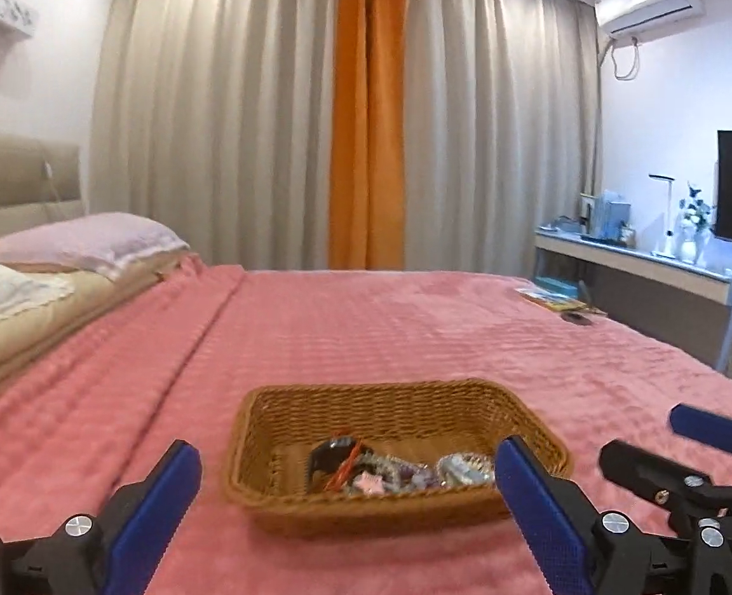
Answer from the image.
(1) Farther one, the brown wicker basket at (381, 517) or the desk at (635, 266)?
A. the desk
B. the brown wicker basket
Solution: A.
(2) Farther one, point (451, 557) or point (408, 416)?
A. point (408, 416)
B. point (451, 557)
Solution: A.
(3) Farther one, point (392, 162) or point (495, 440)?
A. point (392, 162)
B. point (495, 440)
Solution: A.
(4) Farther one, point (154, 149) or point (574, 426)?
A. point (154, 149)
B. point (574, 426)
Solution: A.
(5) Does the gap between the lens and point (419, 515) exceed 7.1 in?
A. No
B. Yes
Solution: B.
